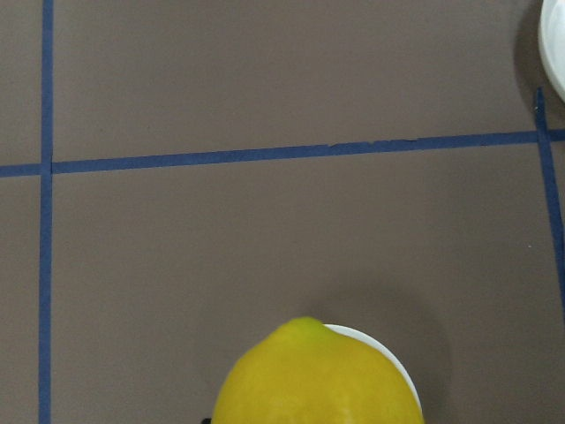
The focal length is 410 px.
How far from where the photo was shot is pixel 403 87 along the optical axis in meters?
0.334

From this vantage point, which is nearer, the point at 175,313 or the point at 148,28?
the point at 175,313

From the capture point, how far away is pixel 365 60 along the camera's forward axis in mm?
339

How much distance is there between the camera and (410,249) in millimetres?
319

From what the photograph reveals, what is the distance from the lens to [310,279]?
1.051 ft

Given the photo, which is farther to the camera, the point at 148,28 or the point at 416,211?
the point at 148,28

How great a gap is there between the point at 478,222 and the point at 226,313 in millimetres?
209

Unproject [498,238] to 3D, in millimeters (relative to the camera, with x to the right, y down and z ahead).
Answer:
(166, 18, 316)

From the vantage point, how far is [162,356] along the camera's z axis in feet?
1.050

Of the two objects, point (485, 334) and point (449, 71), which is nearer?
point (485, 334)

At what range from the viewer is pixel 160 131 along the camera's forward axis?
34.2 centimetres

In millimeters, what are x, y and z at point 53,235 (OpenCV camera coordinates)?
(-188, 17, 336)

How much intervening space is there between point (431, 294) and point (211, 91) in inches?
9.45

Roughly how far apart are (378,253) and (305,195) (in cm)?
7.2

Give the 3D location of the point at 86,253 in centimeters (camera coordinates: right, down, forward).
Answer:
(-16.0, 3.1, 33.3)

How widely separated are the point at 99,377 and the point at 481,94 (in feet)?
1.240

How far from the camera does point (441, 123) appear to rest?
0.329 m

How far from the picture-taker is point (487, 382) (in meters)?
0.304

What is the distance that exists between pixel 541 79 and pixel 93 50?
0.374 m

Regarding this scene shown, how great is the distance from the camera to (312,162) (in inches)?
13.05

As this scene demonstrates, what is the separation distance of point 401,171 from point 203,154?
16.0 centimetres
